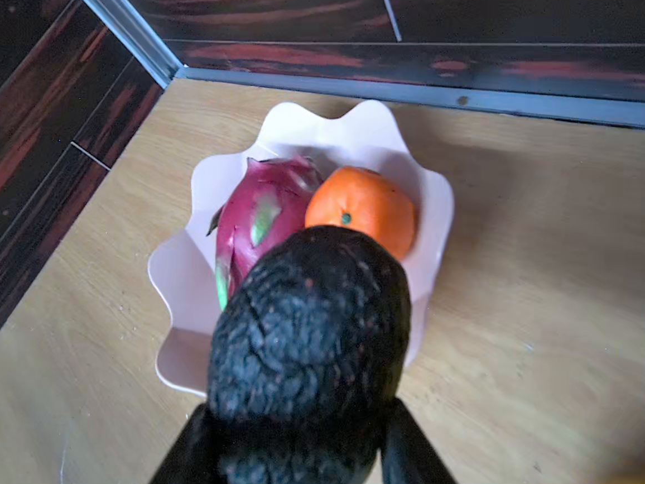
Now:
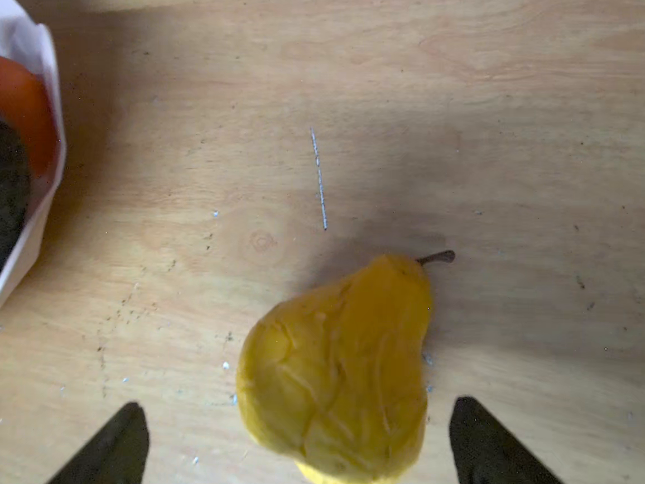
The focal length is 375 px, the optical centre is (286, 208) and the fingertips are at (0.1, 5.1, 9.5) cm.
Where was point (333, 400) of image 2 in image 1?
out of view
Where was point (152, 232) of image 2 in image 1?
[464, 340]
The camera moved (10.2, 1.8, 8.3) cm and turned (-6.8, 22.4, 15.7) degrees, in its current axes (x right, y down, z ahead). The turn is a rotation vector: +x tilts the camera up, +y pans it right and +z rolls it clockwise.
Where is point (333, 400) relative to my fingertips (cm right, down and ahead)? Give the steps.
Match in image 1: out of view, so can't triangulate
Depth by eye ≈ 10.9 cm
Right of the camera ≈ 1.3 cm
Down from the camera ≈ 5.2 cm
Offset = (right, down, depth) − fingertips = (1.3, 5.2, 10.9) − (0.1, 5.1, 9.5) = (1.2, 0.1, 1.4) cm
If I closed now, would that point be between the fingertips? maybe
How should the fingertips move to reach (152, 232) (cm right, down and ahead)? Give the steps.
Match in image 1: (464, 340)
Lens distortion: small
Corrected for the turn = (464, 340) rotated by (6.8, -22.4, -15.7) degrees = (324, 254)
Shift in x = 324 − 152 = 172 px
Pixels from centre = 324 − 286 = 38 px
Depth = (focal length × move right − pixels from centre × move ahead) ÷ shift = (375 × 10.2 − 38 × 8.3) ÷ 172 = (3825 − 315.4) ÷ 172 = 3509.6 ÷ 172 = 20.4 cm
Right of the camera = (x − centre x) × depth ÷ focal length = (152 − 286) × 20.4 ÷ 375 = -7.3 cm
Down from the camera = (y − centre y) × depth ÷ focal length = (232 − 208) × 20.4 ÷ 375 = 1.3 cm
Offset = (right, down, depth) − fingertips = (-7.3, 1.3, 20.4) − (0.1, 5.1, 9.5) = (-7.4, -3.8, 10.9) cm
If I closed now, would that point be between the fingertips? no
